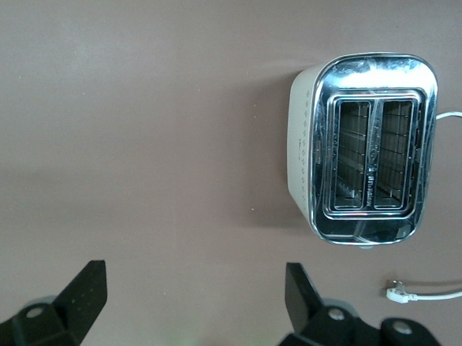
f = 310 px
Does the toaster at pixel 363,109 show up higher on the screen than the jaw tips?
Yes.
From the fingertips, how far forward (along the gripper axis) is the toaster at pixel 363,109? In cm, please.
23.3 cm along the approach axis.
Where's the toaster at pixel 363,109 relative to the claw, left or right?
Hmm, right.
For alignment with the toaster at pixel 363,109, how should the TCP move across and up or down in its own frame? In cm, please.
It's 19.6 cm right and 9.5 cm up.
